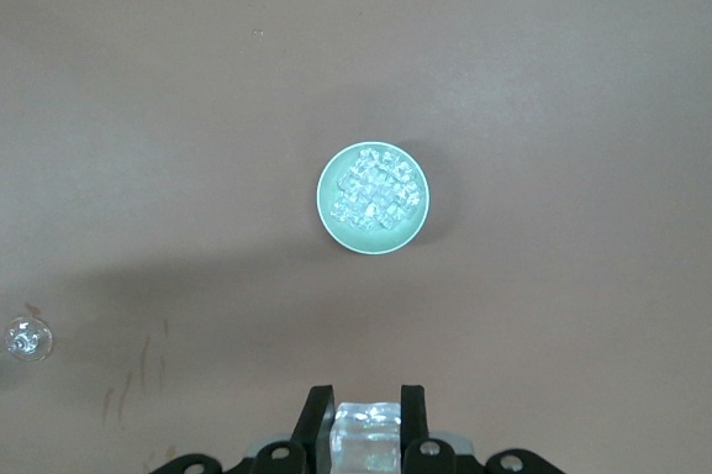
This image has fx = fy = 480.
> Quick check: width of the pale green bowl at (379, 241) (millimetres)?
134 millimetres
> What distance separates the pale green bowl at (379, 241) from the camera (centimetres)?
59.4 centimetres
